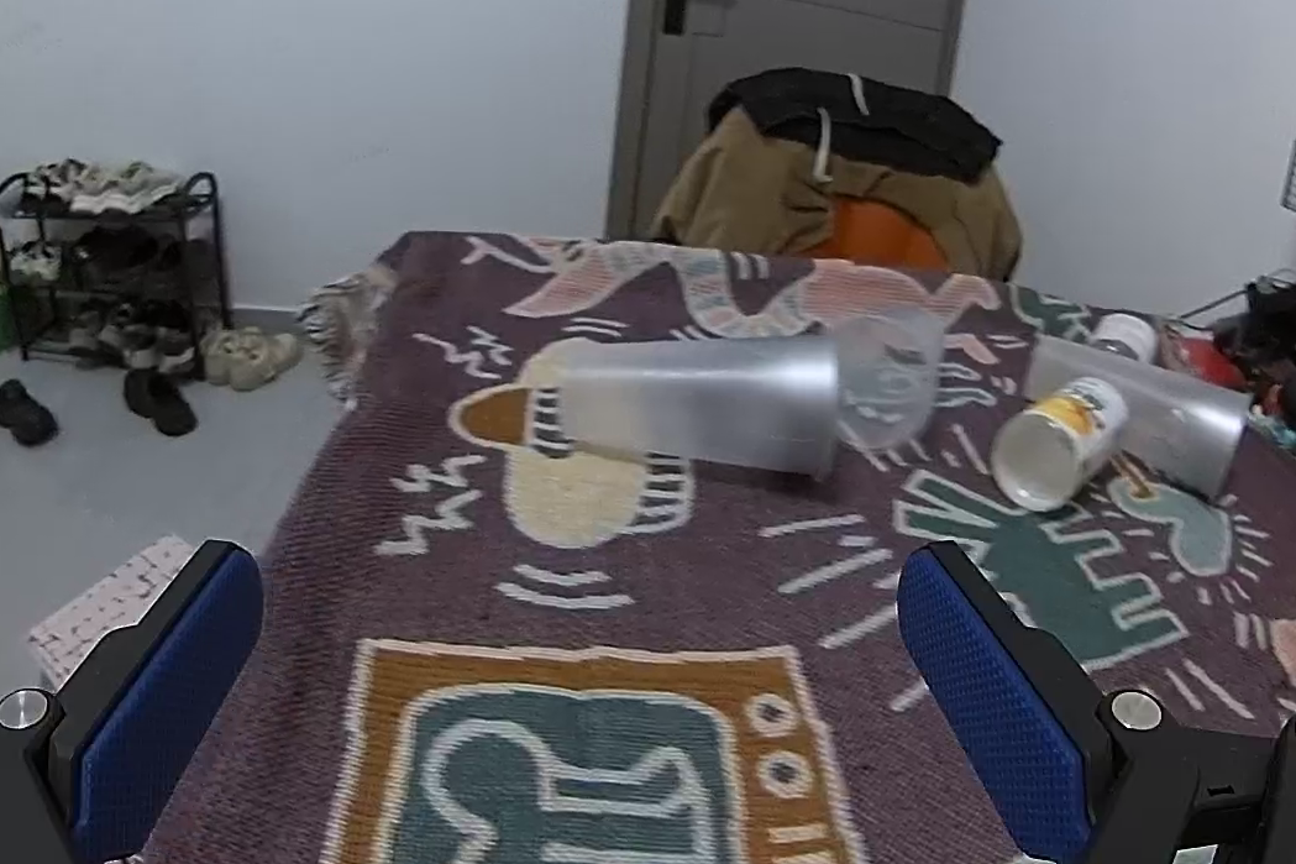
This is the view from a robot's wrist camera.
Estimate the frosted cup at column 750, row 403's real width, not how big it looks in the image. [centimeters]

6.7

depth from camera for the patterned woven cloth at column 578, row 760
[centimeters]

24.7

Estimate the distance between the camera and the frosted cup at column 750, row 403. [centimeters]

39.9

